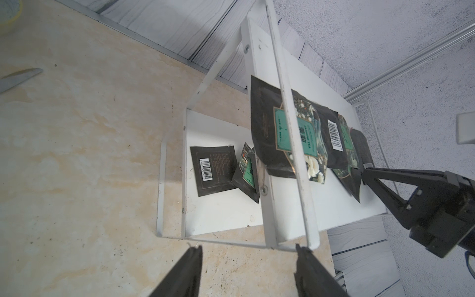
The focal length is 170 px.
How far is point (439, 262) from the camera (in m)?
0.536
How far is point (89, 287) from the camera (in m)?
0.271
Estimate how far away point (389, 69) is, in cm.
65.3
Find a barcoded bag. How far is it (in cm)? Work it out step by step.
Location: (215, 163)
Opposite edges: (212, 147), (219, 191)
Size in pixels = sqrt((219 - 212)^2 + (191 - 147)^2) = 45 px
Real size: about 7.5 cm
Depth = focal length * real size / size in pixels = 170 * 7.5 / 45 = 28.3 cm
